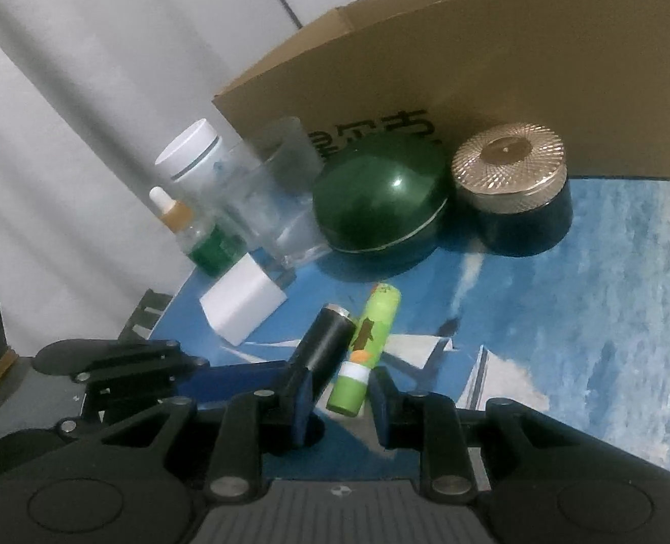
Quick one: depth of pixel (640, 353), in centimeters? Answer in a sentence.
The depth at pixel (640, 353) is 11.1 cm.
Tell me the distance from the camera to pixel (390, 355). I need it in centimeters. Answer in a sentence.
The distance between the lens and pixel (390, 355) is 17.6 cm.
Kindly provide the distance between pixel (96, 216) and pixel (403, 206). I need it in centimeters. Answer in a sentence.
A straight line from pixel (96, 216) to pixel (403, 206) would be 94.6 cm long.
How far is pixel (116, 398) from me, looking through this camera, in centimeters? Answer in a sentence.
Measured from the camera, pixel (116, 398) is 15.9 cm away.
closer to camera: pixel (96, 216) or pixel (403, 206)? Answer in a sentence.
Comparing how far pixel (96, 216) and pixel (403, 206) are from the camera, the nearer is pixel (403, 206).
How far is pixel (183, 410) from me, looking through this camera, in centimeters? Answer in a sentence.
Pixel (183, 410) appears at a camera distance of 8.0 cm.
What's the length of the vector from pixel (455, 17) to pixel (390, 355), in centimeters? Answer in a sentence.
The actual distance between pixel (455, 17) and pixel (390, 355) is close to 16.3 cm.
